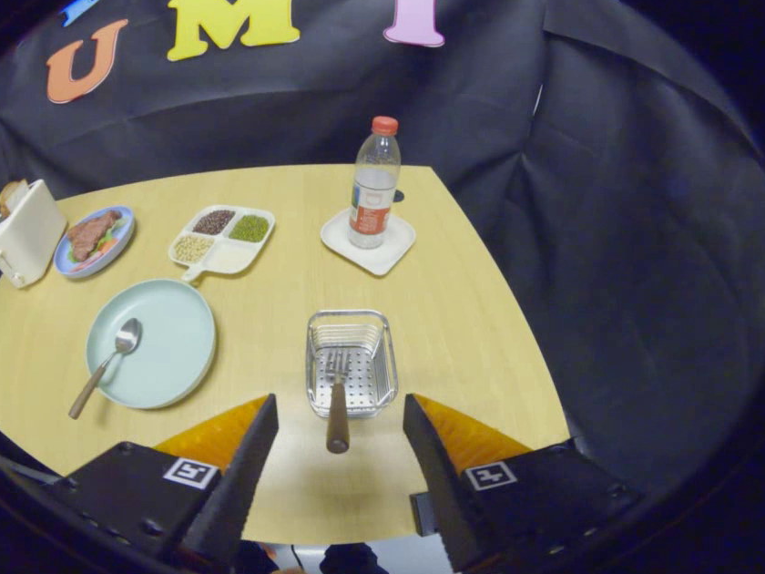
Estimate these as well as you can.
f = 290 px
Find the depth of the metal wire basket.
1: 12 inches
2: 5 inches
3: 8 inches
1: 12 inches

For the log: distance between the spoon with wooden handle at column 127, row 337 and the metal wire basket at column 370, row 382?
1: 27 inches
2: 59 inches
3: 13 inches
3: 13 inches

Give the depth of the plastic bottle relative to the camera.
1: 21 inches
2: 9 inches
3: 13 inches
3: 13 inches

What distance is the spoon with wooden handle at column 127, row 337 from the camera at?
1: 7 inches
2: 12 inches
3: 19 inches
2: 12 inches

